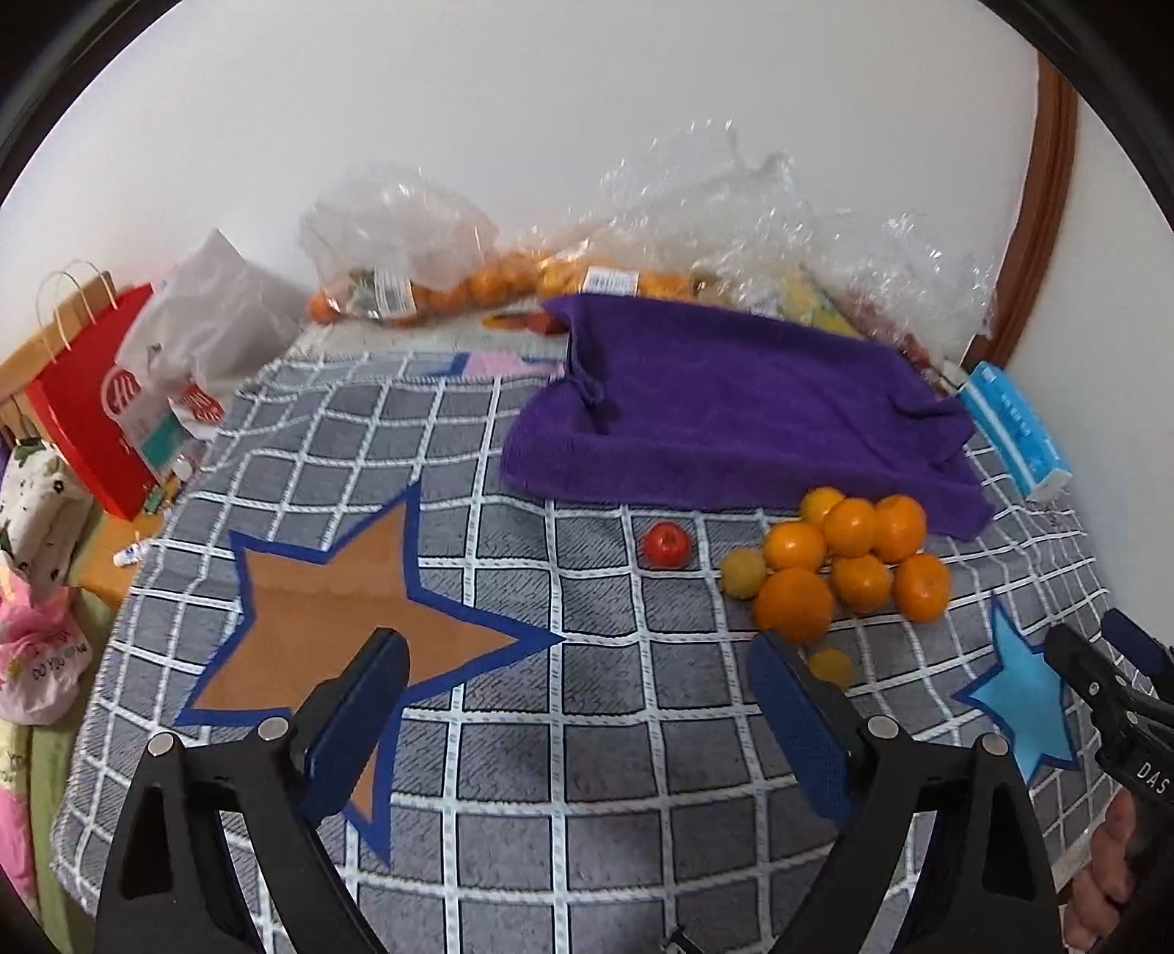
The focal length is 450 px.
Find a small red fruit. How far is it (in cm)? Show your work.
Pixel: (666, 544)
Endpoints: (642, 545), (692, 545)
Size in pixels = 692 - 642 = 50 px
Physical size ≈ 2.6 cm
Distance = focal length · physical size / size in pixels = 450 · 2.6 / 50 = 23.4 cm
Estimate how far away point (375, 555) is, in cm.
22.0
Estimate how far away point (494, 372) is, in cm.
33.6
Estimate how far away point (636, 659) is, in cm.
19.5
